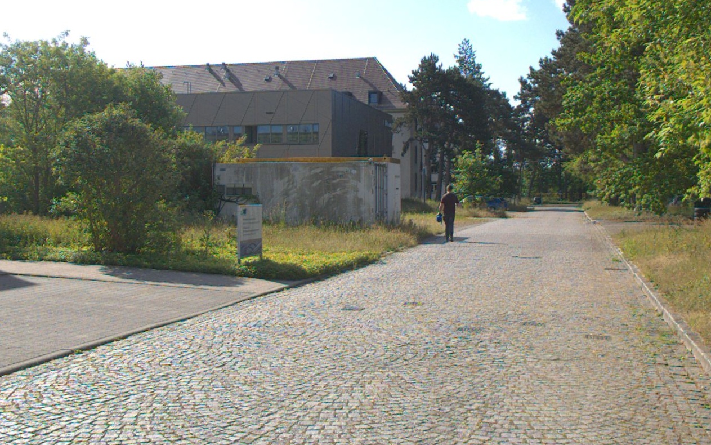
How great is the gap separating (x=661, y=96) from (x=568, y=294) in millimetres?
7809

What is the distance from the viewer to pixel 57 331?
971cm

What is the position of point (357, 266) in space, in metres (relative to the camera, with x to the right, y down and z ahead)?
(0.04, 0.94, 20.48)

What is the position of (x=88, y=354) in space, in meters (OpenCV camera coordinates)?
(-2.54, 1.19, 8.60)

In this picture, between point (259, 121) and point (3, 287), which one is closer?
point (3, 287)

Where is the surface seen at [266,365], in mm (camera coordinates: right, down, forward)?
(-791, 1207, 8116)

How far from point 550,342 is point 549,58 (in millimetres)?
52626

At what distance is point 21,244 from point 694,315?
550 inches

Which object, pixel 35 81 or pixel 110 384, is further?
pixel 35 81

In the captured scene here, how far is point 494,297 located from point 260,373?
6.69m

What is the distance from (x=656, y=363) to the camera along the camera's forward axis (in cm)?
866

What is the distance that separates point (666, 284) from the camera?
14548mm

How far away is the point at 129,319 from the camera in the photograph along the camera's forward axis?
10790 millimetres

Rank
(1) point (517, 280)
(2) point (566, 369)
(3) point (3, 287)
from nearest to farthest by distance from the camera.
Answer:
1. (2) point (566, 369)
2. (3) point (3, 287)
3. (1) point (517, 280)

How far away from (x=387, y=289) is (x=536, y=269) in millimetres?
5278

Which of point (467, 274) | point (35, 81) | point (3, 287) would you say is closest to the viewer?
point (3, 287)

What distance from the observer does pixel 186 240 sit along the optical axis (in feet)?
73.7

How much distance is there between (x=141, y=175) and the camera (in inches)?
754

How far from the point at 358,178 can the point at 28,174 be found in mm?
13206

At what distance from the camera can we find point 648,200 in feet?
107

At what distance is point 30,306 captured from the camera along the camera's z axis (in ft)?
37.6

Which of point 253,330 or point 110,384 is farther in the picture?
point 253,330

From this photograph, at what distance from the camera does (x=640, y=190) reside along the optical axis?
1368 inches
